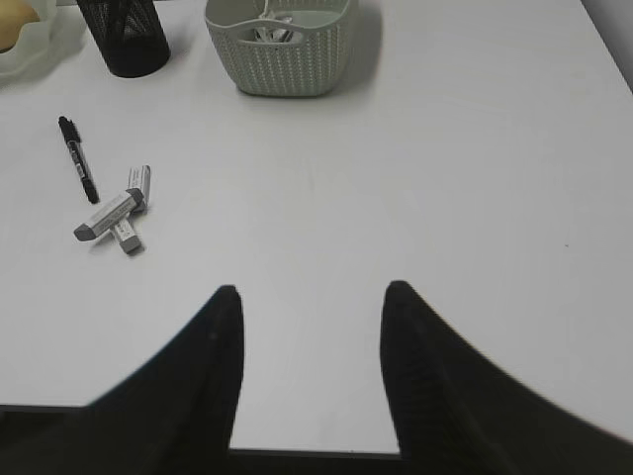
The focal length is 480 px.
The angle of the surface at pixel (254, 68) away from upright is 7°.
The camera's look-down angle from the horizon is 54°.
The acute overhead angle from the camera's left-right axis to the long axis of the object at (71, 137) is 59°.
